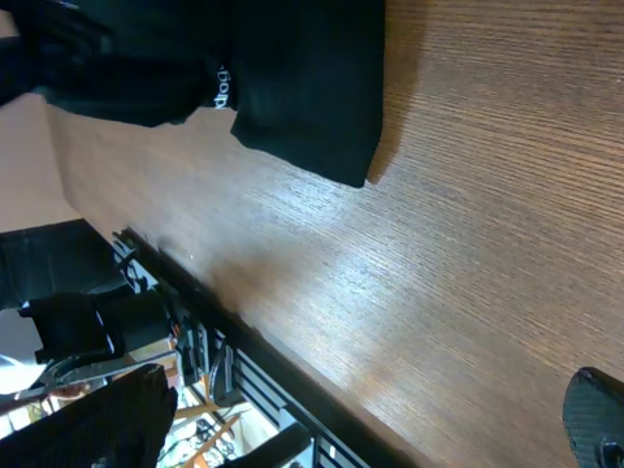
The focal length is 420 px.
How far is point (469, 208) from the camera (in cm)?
22.7
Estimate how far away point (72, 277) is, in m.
1.025
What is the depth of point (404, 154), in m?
0.248
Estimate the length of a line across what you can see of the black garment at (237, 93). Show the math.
True size ≈ 17.3 cm
Edges: (43, 93), (381, 93)
Size in the image = 381 − 43 = 338 px
